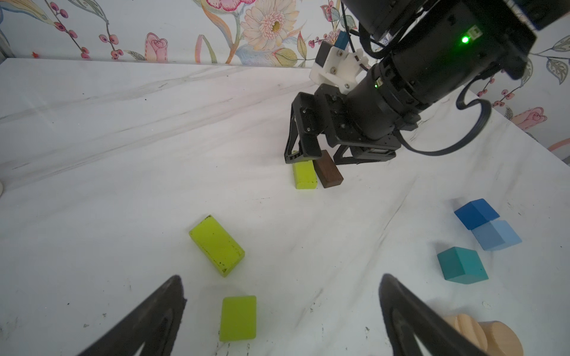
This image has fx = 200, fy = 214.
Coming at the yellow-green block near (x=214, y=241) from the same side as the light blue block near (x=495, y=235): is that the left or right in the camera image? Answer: right
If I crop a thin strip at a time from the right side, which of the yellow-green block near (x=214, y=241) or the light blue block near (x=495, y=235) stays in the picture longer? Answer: the yellow-green block
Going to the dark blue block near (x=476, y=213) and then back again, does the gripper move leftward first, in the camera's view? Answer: no
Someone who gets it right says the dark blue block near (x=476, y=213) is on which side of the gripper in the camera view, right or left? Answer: right
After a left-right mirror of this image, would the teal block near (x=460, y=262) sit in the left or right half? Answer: left
